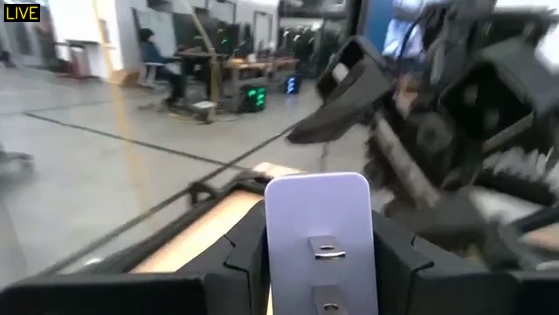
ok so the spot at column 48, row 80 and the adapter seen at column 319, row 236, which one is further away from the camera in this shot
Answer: the spot at column 48, row 80
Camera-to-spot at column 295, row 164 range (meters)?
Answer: about 3.2 meters
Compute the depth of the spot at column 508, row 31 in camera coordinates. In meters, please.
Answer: about 0.2 meters
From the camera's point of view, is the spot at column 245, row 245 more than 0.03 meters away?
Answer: yep
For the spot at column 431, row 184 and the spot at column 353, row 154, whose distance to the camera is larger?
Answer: the spot at column 353, row 154
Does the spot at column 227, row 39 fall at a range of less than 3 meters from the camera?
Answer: nope
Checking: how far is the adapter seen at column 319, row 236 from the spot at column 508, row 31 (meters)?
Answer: about 0.2 meters
